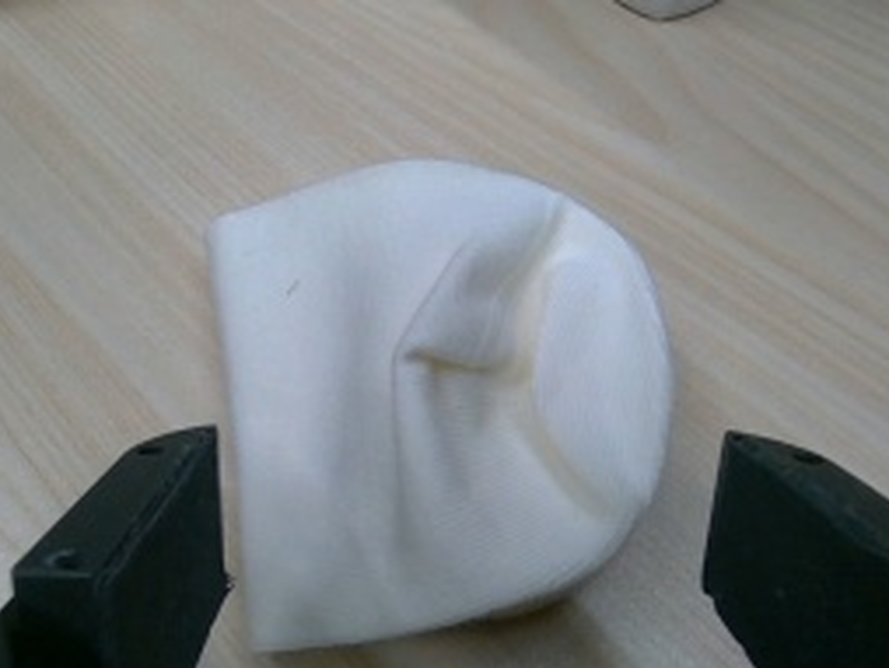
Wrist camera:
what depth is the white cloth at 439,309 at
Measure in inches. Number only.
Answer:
4.7
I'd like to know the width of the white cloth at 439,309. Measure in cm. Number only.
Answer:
7.4
